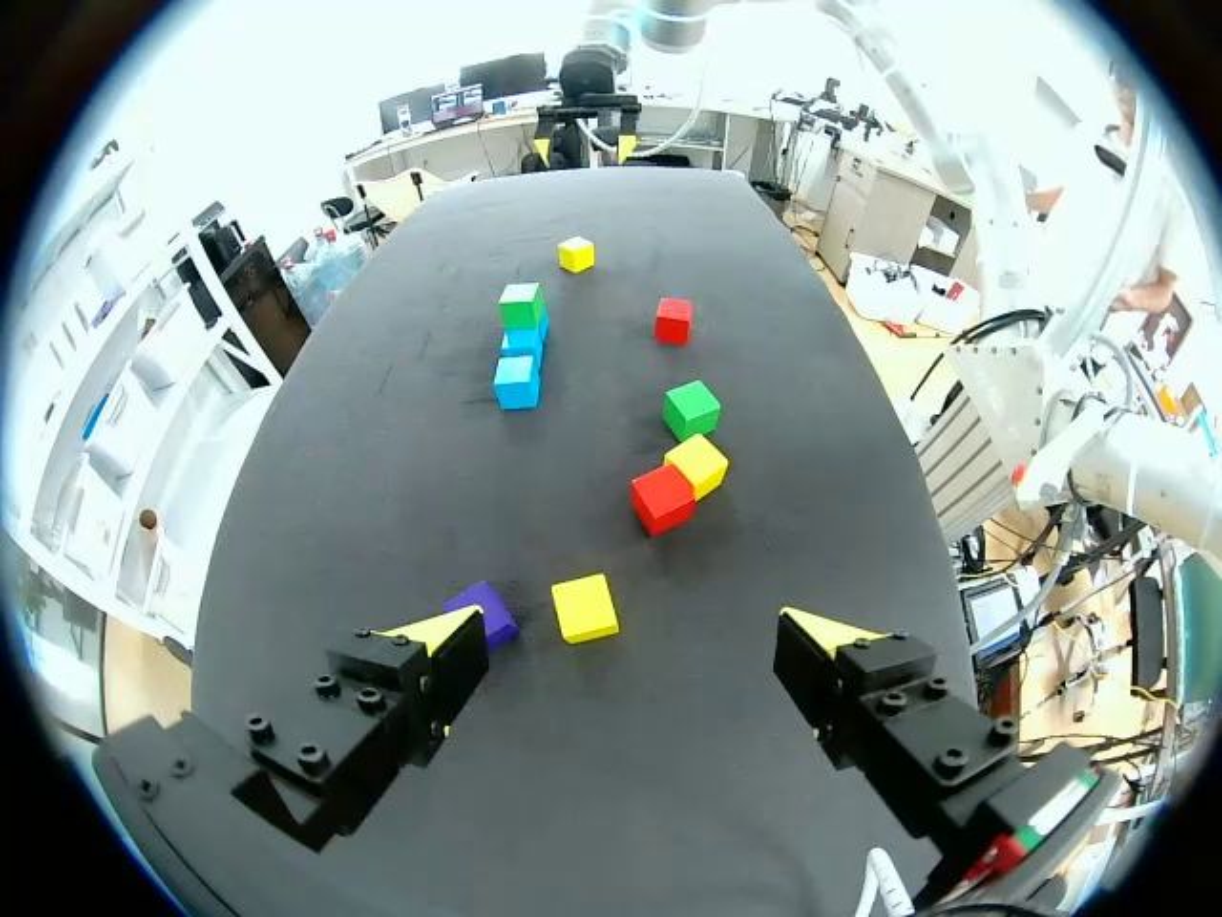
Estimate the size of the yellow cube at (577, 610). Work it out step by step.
Actual size ≈ 3.0 cm
Endpoints: (558, 615), (612, 602)
Size in the image = √((612 − 558)² + (615 − 602)²) = 56 px
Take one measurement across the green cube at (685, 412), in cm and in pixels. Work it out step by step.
Actual size ≈ 4.1 cm
Endpoints: (666, 420), (717, 401)
Size in the image = √((717 − 666)² + (420 − 401)²) = 54 px
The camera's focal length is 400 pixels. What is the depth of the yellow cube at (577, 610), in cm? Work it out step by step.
Depth = focal length × actual size ÷ size in the image = 400 × 3.0 ÷ 56 = 21.4 cm
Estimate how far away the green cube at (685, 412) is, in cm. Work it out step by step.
Depth = focal length × actual size ÷ size in the image = 400 × 4.1 ÷ 54 = 30.4 cm
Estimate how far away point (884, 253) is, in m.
1.560
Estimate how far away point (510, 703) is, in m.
0.201
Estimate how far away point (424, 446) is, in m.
0.299
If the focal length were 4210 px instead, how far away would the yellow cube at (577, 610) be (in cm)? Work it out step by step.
Depth = focal length × actual size ÷ size in the image = 4210 × 3.0 ÷ 56 = 225.5 cm
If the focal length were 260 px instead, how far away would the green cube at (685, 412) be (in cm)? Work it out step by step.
Depth = focal length × actual size ÷ size in the image = 260 × 4.1 ÷ 54 = 19.7 cm
